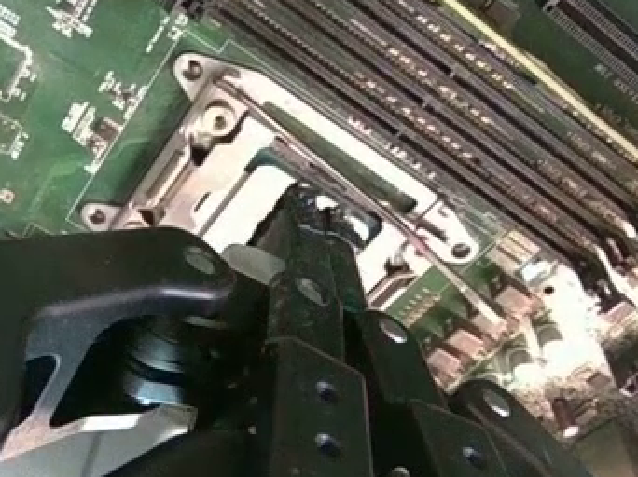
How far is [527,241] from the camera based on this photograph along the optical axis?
223 mm

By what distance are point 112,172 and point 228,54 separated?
4.9 cm

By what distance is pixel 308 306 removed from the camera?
0.396ft

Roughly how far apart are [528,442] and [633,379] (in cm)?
14.6

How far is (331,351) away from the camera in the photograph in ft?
0.353

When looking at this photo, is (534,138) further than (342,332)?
Yes

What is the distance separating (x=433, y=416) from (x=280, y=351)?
0.072 ft

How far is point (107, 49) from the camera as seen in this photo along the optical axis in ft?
0.629

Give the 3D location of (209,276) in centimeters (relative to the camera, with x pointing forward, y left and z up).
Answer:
(11.2, 1.7, -0.6)

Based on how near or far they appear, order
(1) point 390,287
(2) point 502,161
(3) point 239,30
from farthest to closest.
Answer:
(1) point 390,287 > (2) point 502,161 > (3) point 239,30

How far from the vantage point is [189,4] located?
0.170m

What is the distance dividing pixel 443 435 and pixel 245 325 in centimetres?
3.6

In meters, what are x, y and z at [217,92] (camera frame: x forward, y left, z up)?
(0.191, 0.026, 0.037)

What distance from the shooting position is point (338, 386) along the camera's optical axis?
3.65 inches

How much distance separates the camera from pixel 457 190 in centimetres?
21.3

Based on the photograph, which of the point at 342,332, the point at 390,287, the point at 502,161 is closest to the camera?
the point at 342,332

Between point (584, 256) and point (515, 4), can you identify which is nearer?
point (515, 4)

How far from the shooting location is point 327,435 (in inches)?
3.25

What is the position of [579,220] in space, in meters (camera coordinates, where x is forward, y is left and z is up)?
(0.214, -0.072, 0.005)

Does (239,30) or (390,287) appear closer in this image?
(239,30)

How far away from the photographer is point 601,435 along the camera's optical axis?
0.261 meters

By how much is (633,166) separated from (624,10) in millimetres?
42

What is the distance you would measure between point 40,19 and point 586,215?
0.510ft
